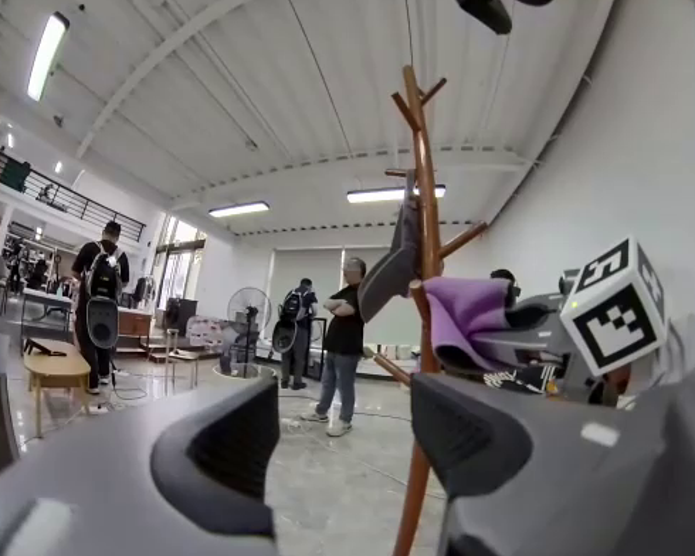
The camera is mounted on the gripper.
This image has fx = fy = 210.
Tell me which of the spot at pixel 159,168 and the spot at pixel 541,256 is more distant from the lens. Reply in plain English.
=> Checking the spot at pixel 159,168 against the spot at pixel 541,256, the farther from the camera turns out to be the spot at pixel 159,168.
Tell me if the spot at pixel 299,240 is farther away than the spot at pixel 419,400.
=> yes
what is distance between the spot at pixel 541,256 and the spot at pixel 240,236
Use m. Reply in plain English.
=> Measured point to point, the spot at pixel 541,256 and the spot at pixel 240,236 are 5.45 m apart.
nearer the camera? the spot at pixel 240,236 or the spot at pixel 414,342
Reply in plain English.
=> Between the spot at pixel 240,236 and the spot at pixel 414,342, the one closer to the camera is the spot at pixel 414,342.
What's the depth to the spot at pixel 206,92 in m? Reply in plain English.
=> The spot at pixel 206,92 has a depth from the camera of 1.36 m.
